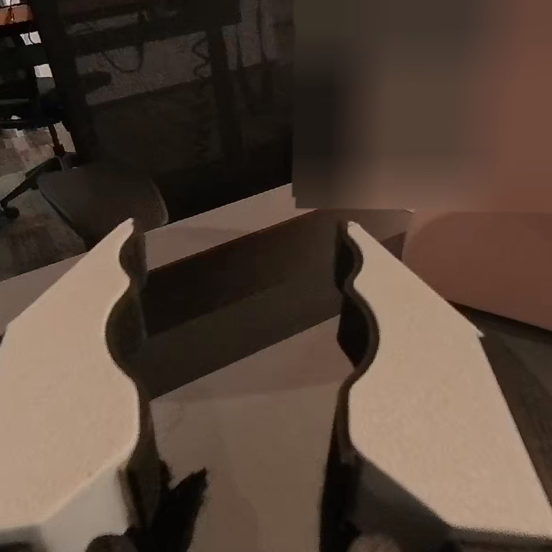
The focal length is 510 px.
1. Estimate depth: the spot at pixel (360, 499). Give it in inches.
I'd estimate 2.9 in.
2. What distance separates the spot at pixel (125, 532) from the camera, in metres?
Maybe 0.073 m.
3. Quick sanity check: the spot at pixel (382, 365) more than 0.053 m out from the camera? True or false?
True.
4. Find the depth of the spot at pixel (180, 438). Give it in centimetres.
Somewhere near 21.7 cm.
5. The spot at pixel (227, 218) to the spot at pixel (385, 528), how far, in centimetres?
Around 34.6 cm.
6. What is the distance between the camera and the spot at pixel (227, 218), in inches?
Estimated at 15.9 in.
